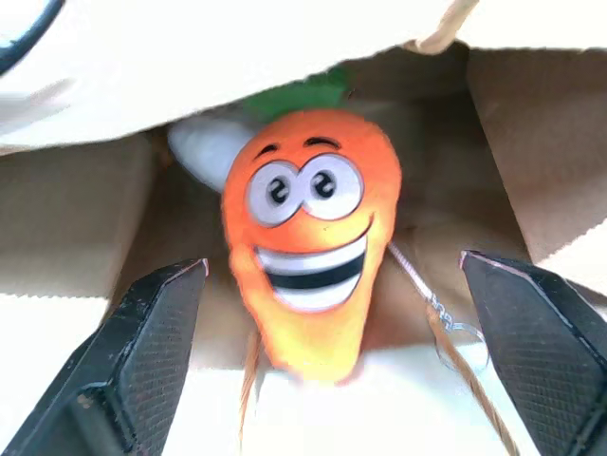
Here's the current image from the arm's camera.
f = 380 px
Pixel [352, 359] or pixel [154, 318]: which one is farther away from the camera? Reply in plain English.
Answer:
Farther: pixel [352, 359]
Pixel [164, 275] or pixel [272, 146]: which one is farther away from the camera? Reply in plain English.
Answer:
Farther: pixel [272, 146]
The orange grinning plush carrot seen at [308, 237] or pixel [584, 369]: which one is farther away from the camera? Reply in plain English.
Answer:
Farther: the orange grinning plush carrot seen at [308, 237]
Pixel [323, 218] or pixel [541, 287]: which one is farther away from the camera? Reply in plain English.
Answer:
Farther: pixel [323, 218]
